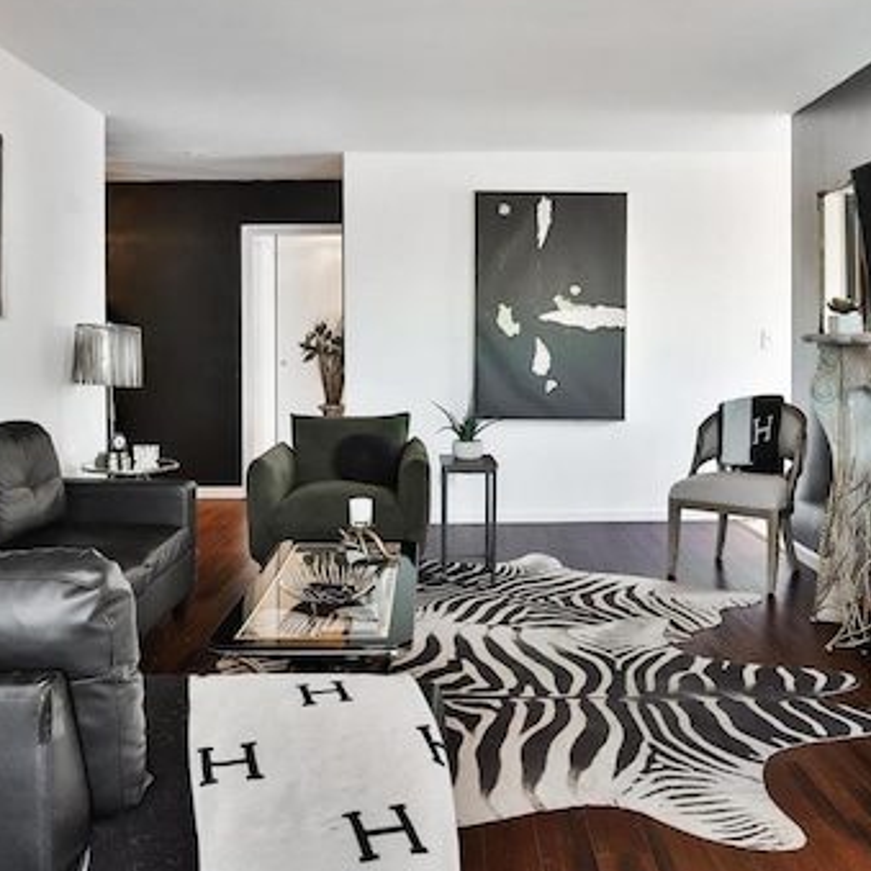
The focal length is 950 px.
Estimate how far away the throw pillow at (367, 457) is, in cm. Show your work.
Edges: (334, 460), (399, 460)
True span ≈ 35.9 cm
Span in the image = 399 - 334 = 65 px
Depth = focal length · true span / span in the image = 950 · 35.9 / 65 = 524.7 cm
